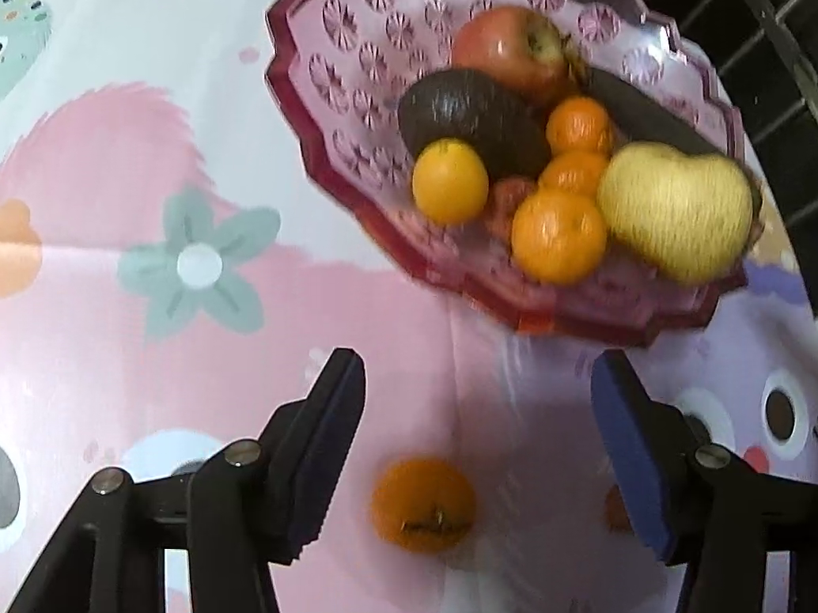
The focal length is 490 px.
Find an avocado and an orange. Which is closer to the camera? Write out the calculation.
Avocado: pixel (467, 106), depth: about 20.8 cm
Orange: pixel (560, 231), depth: about 18.8 cm
Compare the depths: 18.8 < 20.8
Closer to the camera: orange
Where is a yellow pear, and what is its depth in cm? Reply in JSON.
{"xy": [683, 210], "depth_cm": 17.5}
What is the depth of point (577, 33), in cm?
31.1
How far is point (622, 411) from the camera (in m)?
0.095
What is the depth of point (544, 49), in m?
0.247
